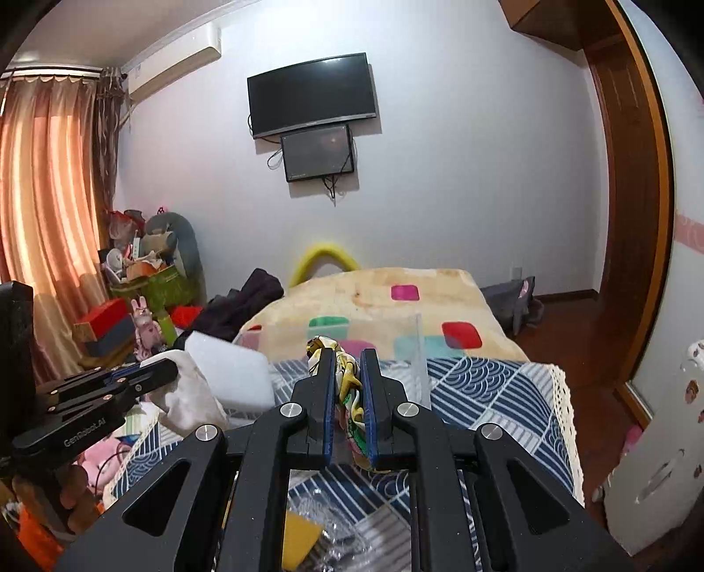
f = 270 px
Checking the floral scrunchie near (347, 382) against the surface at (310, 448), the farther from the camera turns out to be the floral scrunchie near (347, 382).
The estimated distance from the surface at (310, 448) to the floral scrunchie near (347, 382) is 4 cm.
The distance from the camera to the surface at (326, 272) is 171 cm.
